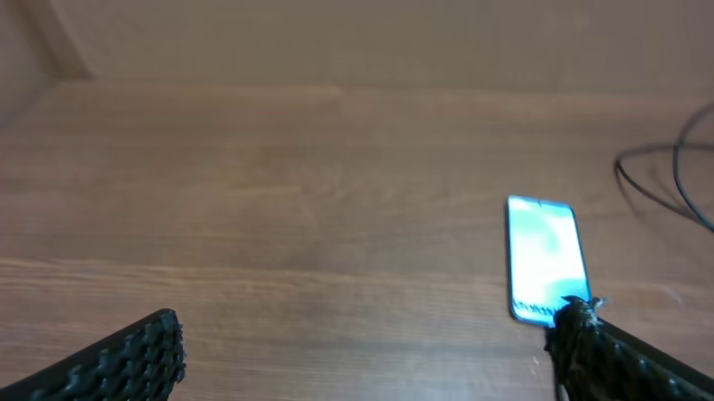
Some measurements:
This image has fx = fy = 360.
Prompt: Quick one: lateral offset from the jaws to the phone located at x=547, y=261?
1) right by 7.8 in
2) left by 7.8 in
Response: 1

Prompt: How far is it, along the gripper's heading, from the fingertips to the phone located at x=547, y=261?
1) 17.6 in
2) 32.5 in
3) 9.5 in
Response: 3

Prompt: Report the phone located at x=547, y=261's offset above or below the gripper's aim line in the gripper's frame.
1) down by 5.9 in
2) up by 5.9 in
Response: 1

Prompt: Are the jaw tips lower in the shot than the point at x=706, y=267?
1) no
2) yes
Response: 2

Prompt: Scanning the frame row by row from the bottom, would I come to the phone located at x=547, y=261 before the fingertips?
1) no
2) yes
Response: 1

